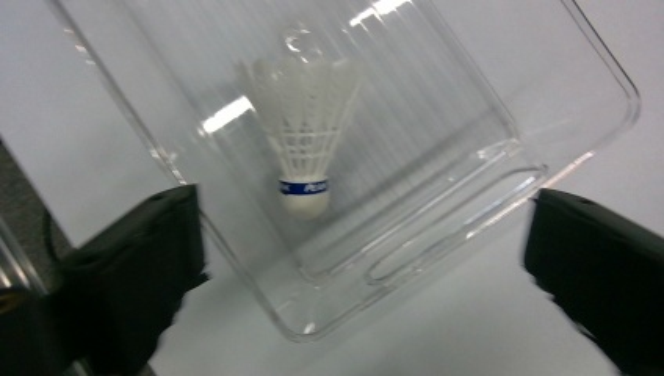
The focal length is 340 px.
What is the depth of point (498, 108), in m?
0.198
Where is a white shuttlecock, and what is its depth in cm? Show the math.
Pixel: (301, 91)
Edge pixels: (300, 60), (300, 218)
Size in pixels = 218 - 60 = 158 px
Real size ~ 9.1 cm
Depth = focal length * real size / size in pixels = 340 * 9.1 / 158 = 19.6 cm
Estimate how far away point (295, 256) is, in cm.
19.9
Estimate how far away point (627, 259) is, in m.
0.064
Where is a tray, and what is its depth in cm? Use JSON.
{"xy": [497, 96], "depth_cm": 19.8}
